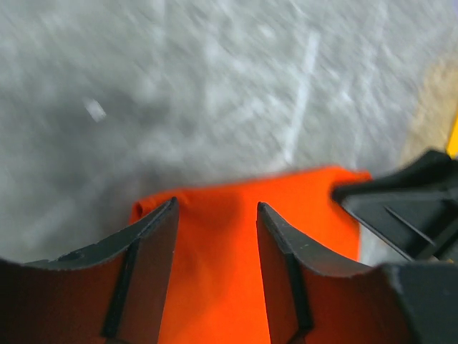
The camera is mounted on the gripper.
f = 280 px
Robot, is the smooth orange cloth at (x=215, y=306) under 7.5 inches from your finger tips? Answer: Yes.
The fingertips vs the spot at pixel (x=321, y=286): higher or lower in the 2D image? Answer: Higher.
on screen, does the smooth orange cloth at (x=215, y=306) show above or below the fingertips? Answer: Below.
